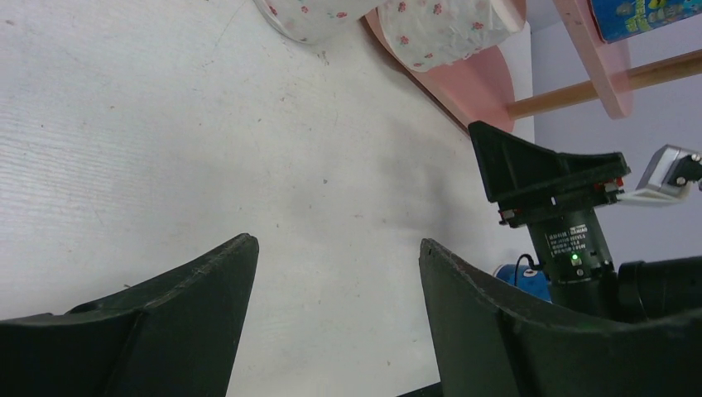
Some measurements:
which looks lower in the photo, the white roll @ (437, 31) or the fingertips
The fingertips.
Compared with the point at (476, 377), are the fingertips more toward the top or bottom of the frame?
Top.
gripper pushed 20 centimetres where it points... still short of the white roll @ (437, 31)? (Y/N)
Y.
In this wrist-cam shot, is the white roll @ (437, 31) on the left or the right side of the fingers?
right
